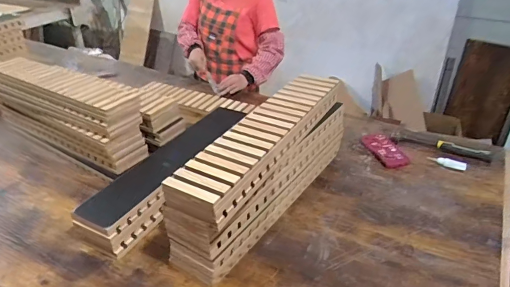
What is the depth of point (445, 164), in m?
1.01
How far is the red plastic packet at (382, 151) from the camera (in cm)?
113.5
